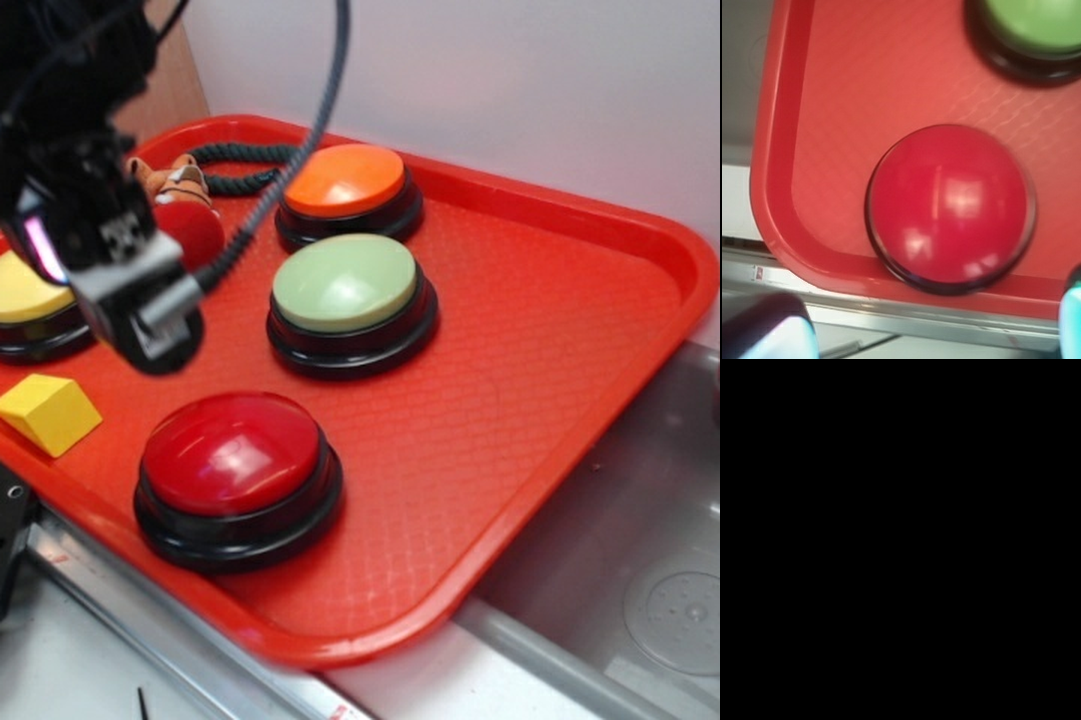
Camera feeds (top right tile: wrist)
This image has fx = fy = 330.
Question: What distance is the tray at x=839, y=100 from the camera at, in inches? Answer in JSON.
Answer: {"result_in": 7.2}

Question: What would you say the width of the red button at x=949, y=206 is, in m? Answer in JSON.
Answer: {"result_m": 0.074}

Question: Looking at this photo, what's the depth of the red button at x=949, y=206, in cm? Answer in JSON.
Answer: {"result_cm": 14.1}

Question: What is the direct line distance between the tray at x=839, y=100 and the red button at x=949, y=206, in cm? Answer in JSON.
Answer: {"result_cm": 9.2}

